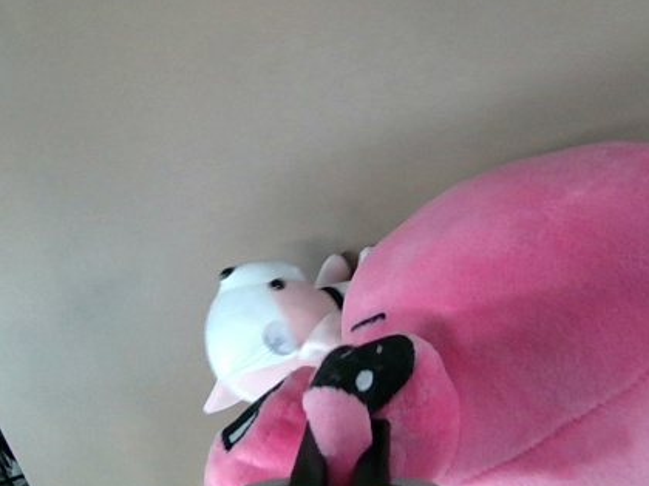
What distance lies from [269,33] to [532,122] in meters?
0.250

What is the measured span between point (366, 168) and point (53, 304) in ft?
2.407

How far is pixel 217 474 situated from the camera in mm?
164

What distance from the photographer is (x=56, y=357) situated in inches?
43.88

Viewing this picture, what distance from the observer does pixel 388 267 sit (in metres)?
0.222

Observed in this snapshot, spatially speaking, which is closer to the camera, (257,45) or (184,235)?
(257,45)

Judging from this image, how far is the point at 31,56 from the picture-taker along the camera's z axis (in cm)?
79.7

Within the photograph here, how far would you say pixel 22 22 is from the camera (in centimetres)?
78.5

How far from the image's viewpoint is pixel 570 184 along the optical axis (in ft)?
0.681

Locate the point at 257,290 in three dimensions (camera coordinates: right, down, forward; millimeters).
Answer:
(-48, 35, 448)

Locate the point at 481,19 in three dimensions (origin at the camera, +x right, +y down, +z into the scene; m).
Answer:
(0.108, -0.155, 0.401)

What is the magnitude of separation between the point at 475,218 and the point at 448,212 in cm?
1.8

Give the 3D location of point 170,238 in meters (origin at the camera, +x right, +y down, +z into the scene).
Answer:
(-0.183, -0.006, 0.742)

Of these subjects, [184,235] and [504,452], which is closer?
[504,452]

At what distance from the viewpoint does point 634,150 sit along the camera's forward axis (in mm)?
217

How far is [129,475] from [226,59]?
2.725 ft

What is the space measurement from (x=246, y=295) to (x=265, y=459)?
0.965 feet

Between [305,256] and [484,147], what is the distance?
0.232 m

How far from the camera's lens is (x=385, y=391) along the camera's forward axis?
0.149m

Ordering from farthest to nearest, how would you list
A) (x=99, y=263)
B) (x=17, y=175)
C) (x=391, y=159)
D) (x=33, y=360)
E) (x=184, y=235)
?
(x=33, y=360) → (x=17, y=175) → (x=99, y=263) → (x=184, y=235) → (x=391, y=159)

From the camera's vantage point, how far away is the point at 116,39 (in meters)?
0.671

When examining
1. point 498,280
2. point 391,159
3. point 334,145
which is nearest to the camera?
point 498,280

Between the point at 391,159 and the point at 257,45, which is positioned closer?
the point at 391,159
